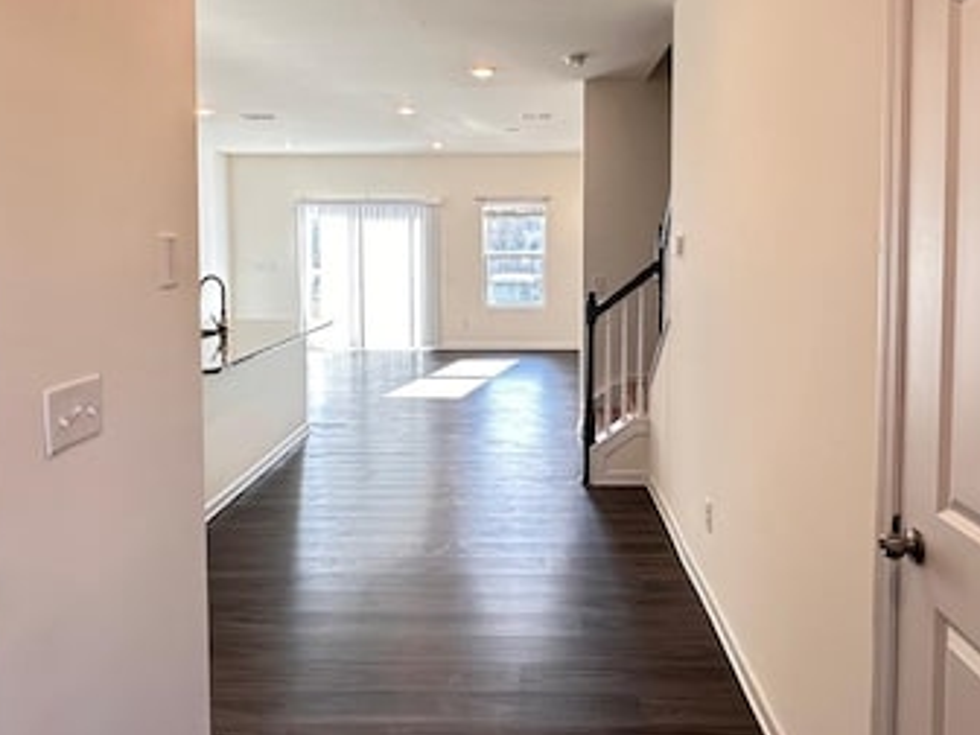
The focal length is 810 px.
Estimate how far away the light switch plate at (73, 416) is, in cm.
151.8
